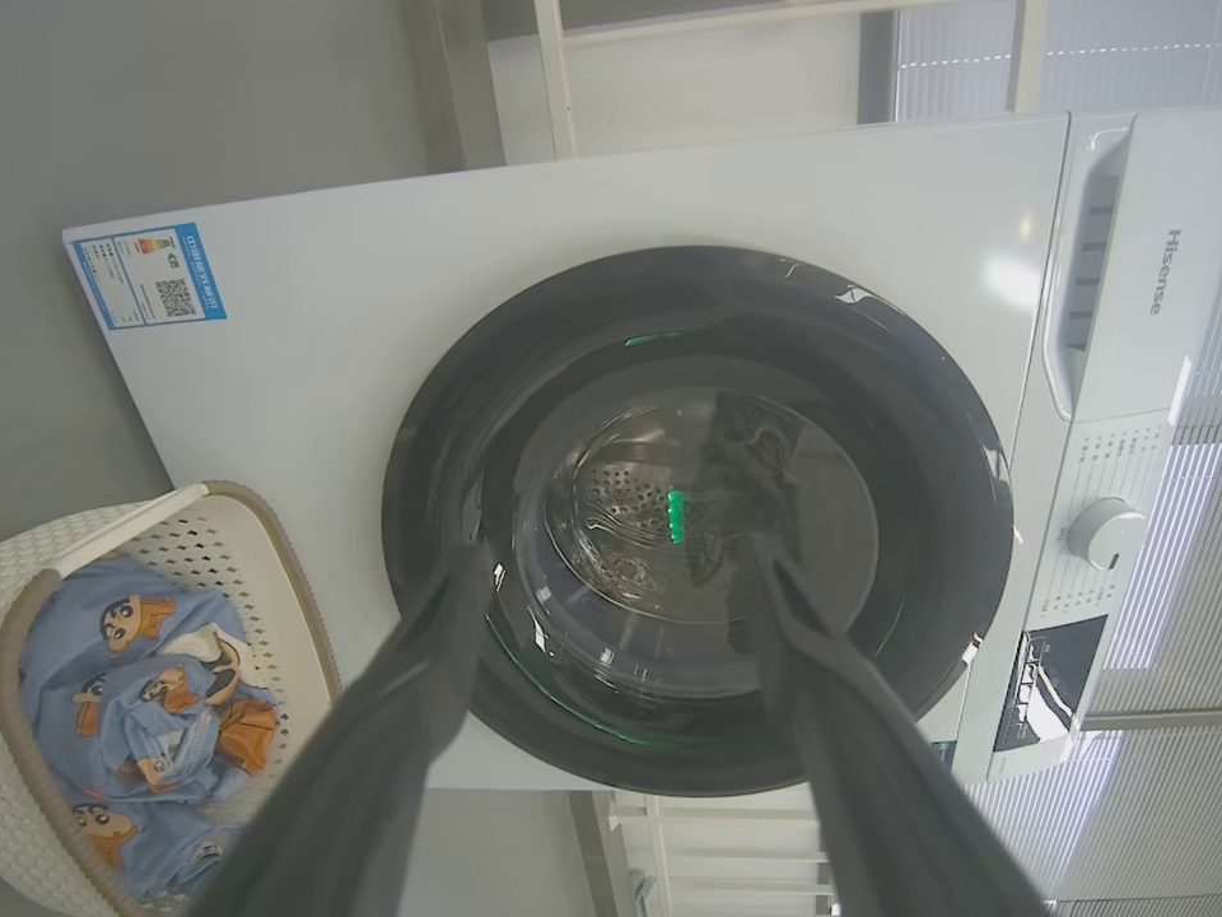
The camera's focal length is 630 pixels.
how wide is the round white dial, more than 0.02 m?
Yes
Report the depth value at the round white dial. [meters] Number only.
0.448
